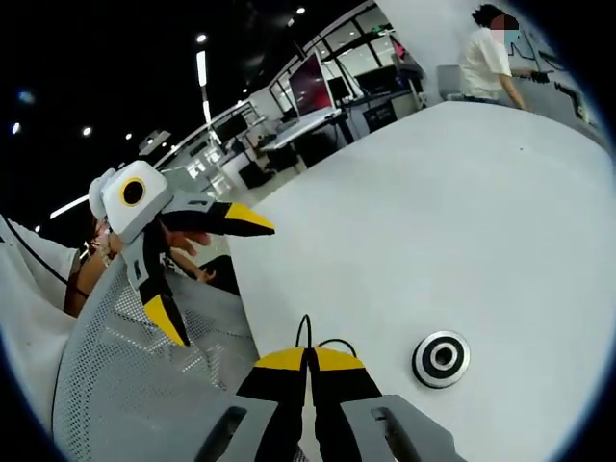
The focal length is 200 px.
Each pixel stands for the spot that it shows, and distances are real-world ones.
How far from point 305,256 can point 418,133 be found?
1.572 ft

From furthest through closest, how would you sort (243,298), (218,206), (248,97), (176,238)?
(248,97)
(243,298)
(176,238)
(218,206)

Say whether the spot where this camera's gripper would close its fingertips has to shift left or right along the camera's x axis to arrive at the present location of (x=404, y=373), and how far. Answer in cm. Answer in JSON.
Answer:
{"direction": "right", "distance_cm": 6.8}

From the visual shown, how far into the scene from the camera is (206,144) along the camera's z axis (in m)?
4.460

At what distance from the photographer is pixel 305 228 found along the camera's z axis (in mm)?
331

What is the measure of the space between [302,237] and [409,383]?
24.9cm

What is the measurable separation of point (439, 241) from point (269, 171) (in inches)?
151.37

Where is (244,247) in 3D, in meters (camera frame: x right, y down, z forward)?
(-0.125, 0.000, 0.383)

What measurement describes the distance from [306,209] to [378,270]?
0.701 ft

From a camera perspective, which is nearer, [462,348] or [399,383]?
[462,348]

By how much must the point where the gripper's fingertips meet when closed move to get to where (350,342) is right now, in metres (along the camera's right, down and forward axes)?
(0.032, 0.021, 0.038)

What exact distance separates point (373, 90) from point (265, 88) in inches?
146.58

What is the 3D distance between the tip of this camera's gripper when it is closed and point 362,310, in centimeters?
7.2

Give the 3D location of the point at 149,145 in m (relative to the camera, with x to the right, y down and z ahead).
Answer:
(-3.897, -2.487, 3.355)

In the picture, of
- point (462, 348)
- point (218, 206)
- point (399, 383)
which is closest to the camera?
point (462, 348)

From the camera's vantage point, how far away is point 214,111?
4114mm

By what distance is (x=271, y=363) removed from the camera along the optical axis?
0.080m

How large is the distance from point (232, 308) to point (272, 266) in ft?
0.287

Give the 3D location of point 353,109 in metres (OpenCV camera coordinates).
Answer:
(0.441, -1.384, 1.662)

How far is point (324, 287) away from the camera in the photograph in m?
0.223

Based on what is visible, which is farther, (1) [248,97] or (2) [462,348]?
(1) [248,97]

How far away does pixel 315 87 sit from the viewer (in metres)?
0.554

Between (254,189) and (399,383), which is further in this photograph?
(254,189)

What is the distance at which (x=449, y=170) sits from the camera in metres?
0.267

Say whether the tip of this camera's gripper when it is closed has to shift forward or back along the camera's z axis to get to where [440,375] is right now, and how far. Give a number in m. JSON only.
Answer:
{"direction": "back", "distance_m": 0.032}

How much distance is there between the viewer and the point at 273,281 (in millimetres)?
270

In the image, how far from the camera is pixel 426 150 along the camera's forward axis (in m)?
0.350
